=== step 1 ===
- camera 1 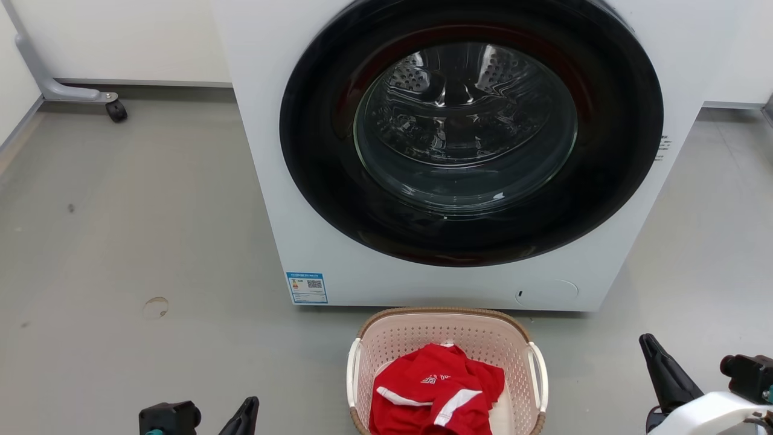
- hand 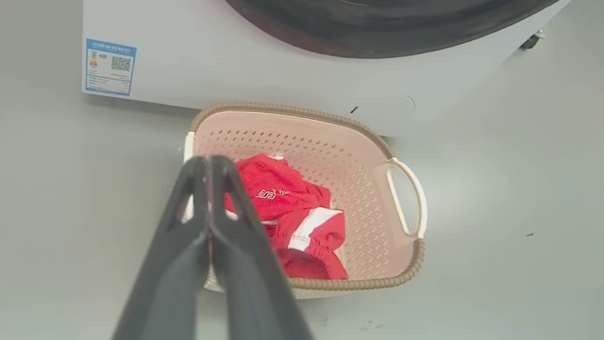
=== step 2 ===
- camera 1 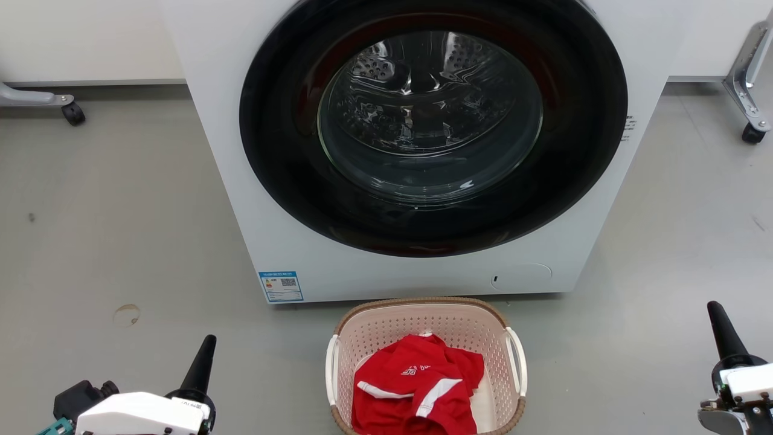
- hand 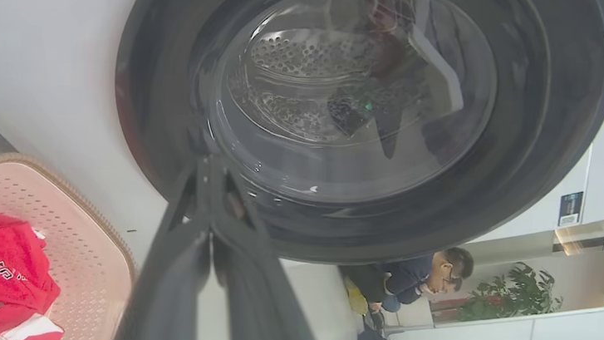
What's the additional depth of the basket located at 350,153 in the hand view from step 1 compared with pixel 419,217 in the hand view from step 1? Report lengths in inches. ~3.5 inches
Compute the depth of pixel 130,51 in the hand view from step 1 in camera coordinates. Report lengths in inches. ~20.2 inches
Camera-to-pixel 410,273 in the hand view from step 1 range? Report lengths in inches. ~19.5 inches
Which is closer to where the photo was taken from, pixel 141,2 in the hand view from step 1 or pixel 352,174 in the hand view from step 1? pixel 141,2 in the hand view from step 1
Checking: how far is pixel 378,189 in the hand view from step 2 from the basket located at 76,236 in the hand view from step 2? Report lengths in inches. ~15.9 inches
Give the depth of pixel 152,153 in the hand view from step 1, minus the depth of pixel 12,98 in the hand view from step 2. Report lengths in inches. 6.2 inches
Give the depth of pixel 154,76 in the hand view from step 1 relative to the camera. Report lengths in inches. ~22.1 inches
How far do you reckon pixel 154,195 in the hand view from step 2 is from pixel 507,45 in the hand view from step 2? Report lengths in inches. ~18.2 inches
